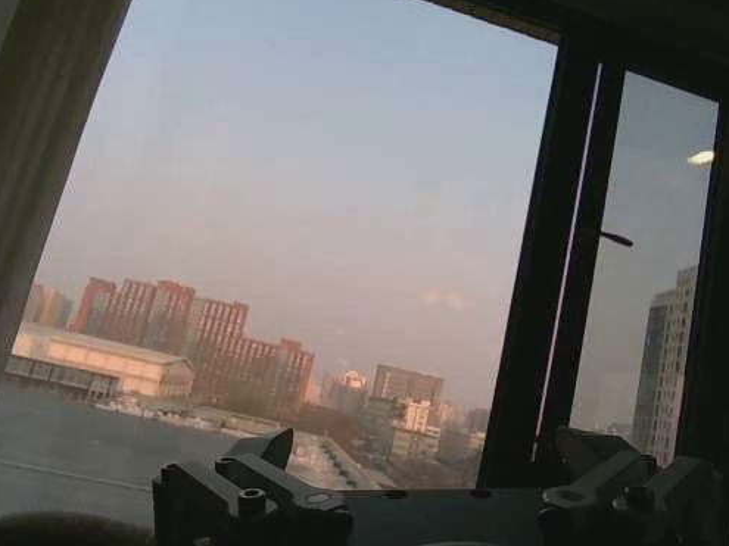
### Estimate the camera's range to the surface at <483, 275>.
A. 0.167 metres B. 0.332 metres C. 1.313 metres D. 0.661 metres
C.

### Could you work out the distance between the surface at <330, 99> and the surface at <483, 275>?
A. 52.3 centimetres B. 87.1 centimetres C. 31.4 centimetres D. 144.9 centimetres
A.

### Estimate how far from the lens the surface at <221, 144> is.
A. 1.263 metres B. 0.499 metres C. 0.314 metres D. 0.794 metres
A.

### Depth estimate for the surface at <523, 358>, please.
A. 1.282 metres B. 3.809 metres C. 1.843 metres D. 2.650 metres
A.

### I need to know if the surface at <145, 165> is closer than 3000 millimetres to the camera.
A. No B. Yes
B.

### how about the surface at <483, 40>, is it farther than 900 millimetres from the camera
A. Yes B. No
A.

